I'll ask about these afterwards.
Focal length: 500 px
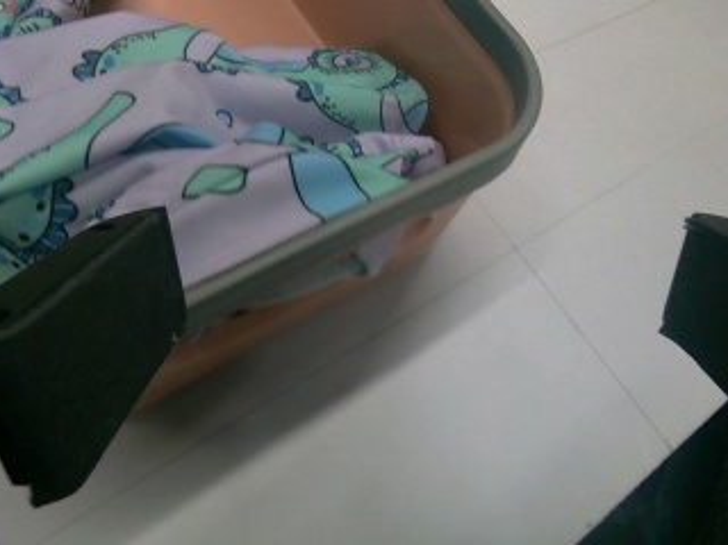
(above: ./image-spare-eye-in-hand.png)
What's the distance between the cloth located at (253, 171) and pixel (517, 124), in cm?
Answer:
8
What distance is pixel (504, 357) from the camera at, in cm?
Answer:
20
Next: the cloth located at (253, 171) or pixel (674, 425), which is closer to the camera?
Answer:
cloth located at (253, 171)
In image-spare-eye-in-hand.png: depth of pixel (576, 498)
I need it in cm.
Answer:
18
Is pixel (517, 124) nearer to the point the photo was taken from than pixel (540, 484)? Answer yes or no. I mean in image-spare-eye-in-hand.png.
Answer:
Yes.
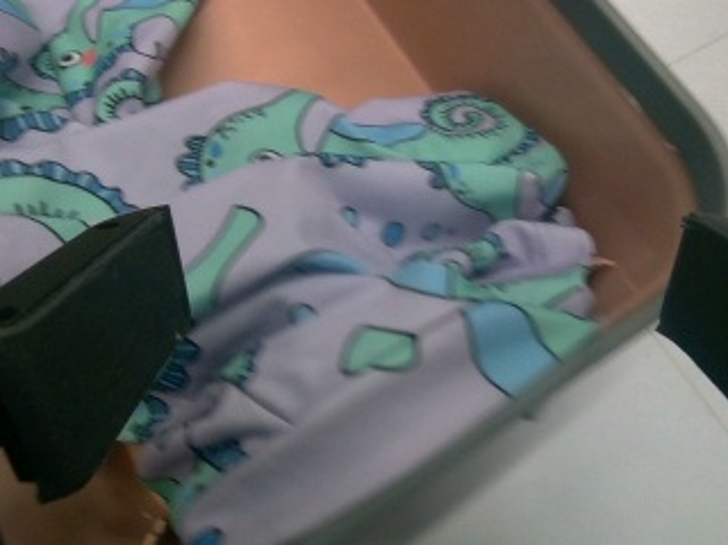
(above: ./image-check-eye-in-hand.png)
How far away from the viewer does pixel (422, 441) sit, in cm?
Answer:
9
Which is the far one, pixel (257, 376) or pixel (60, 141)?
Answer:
pixel (60, 141)
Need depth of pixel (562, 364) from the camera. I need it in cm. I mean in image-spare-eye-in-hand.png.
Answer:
21
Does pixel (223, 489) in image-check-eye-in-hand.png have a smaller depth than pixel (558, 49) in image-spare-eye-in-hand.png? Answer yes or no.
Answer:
Yes.
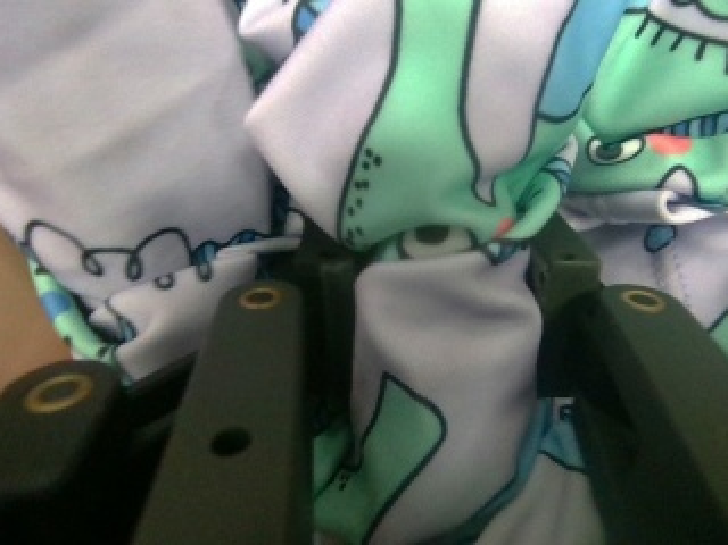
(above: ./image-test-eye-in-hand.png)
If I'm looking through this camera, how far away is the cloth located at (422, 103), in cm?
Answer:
8
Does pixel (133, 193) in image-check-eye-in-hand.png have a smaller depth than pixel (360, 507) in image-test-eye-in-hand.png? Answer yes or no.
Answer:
No.
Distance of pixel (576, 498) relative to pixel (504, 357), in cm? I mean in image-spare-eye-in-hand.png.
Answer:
6
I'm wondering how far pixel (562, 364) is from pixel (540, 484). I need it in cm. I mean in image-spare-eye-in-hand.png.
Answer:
5
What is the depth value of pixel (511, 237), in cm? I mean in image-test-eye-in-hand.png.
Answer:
8
